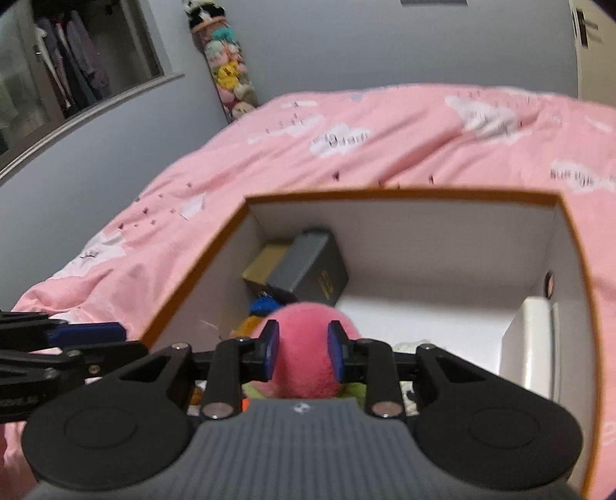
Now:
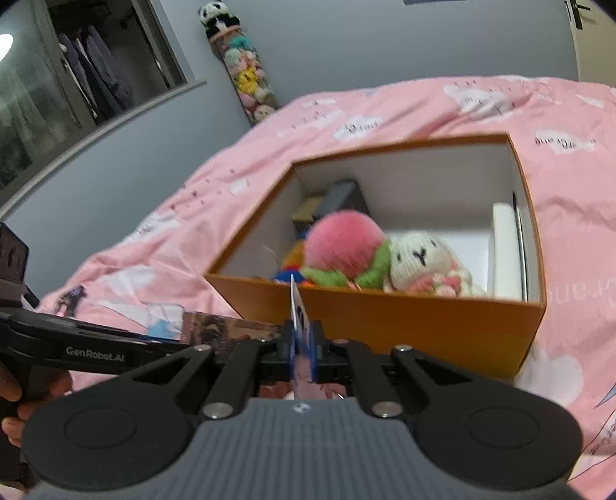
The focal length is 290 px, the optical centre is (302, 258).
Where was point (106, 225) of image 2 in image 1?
[68, 227]
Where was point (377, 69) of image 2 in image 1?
[366, 70]
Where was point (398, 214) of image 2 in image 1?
[386, 277]
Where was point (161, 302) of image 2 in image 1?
hidden
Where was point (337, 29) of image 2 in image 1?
[327, 26]
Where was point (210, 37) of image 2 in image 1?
[193, 28]
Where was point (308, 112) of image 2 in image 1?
[287, 114]
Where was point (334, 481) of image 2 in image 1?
on the gripper
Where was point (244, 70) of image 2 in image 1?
[225, 64]
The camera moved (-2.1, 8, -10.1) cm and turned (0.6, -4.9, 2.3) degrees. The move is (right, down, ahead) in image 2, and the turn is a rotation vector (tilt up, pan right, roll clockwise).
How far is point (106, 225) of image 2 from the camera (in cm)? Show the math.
Match in image 1: (68, 227)
Lens distortion: too large to triangulate
Depth ~ 125.9 cm
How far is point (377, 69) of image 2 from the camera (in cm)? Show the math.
Match in image 1: (366, 70)
Lens distortion: too large to triangulate
Depth ~ 167.9 cm
